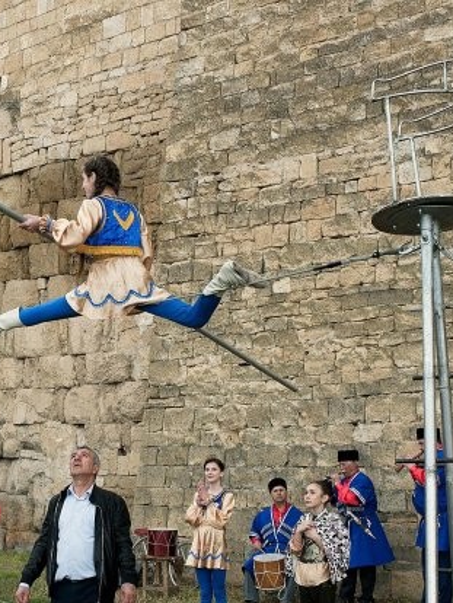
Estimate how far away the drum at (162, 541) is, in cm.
838.3
